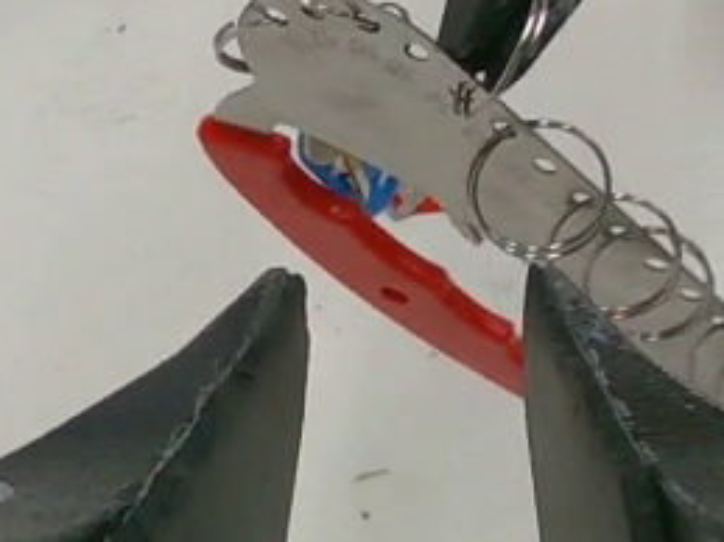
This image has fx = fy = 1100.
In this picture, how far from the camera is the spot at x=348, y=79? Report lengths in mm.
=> It's 171 mm away.
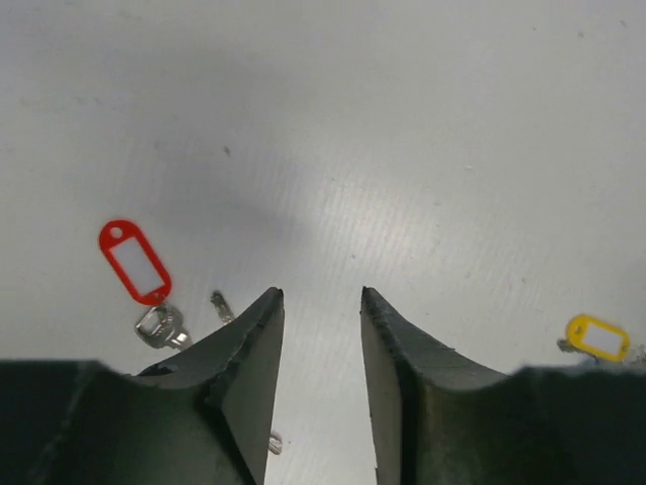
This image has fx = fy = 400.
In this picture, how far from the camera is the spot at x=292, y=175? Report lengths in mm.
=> It's 213 mm away.
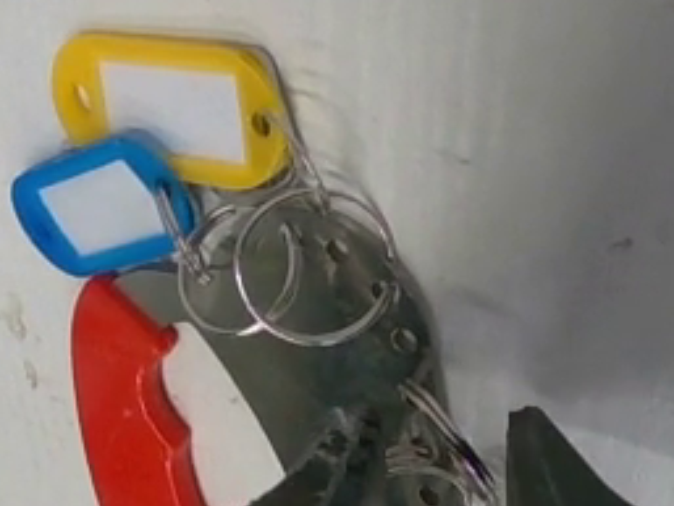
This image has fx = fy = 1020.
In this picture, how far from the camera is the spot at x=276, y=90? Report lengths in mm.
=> It's 155 mm away.
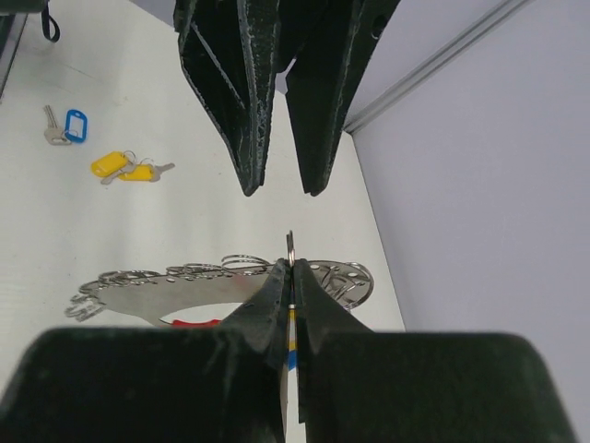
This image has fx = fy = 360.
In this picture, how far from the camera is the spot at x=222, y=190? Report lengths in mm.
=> It's 548 mm away.
